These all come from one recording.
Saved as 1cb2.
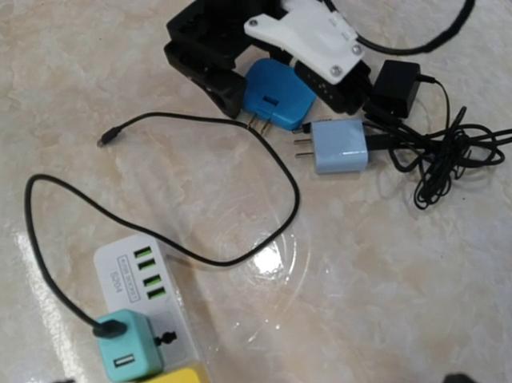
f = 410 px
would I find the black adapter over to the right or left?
right

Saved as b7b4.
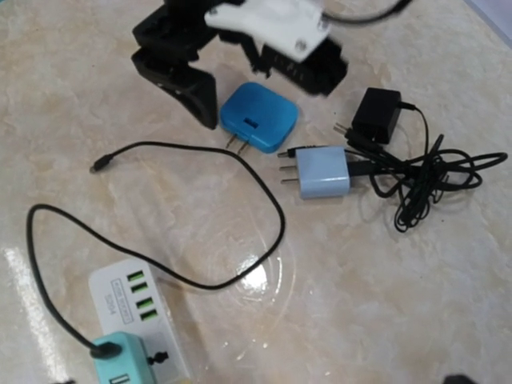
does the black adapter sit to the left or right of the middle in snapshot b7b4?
right

